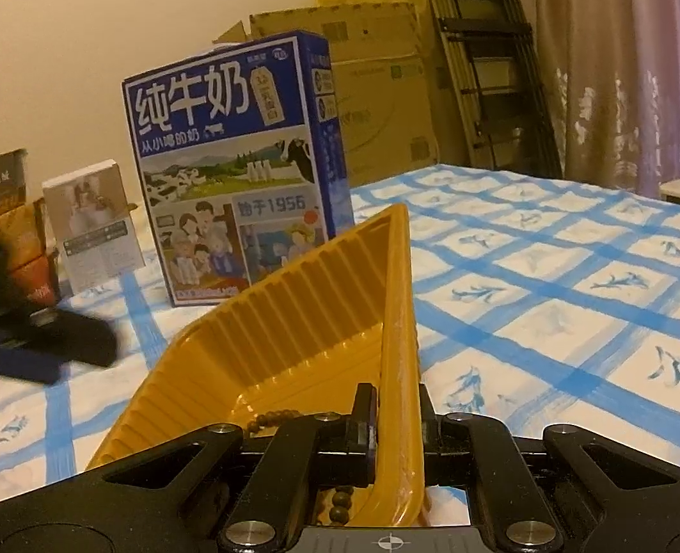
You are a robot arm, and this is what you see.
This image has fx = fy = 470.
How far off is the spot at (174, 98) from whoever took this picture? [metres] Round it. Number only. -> 0.47
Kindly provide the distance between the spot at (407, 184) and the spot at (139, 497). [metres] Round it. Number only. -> 0.93
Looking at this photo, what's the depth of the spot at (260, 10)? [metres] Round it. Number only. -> 1.28
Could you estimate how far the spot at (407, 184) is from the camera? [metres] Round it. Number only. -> 0.95
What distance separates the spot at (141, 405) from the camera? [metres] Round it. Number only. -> 0.25
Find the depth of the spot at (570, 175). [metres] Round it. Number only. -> 1.68
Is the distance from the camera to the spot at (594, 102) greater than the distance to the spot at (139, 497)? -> yes
